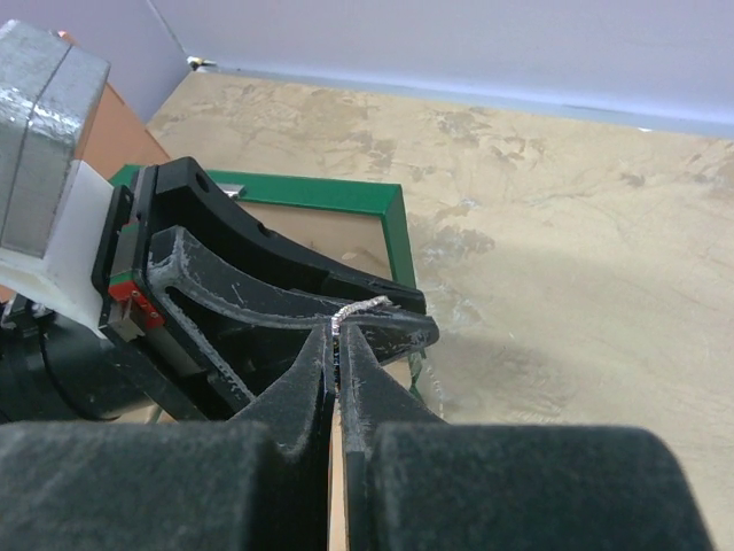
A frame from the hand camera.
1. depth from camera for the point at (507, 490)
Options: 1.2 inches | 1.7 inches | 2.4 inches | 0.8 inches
1.2 inches
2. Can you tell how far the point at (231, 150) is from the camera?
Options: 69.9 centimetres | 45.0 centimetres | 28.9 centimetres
69.9 centimetres
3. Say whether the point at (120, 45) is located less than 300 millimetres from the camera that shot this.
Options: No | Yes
No
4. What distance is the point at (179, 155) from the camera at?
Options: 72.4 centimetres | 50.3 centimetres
72.4 centimetres
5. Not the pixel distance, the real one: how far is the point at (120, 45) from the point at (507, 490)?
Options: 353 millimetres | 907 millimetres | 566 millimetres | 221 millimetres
907 millimetres
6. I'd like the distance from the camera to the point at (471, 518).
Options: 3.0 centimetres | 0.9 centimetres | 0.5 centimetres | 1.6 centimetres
3.0 centimetres
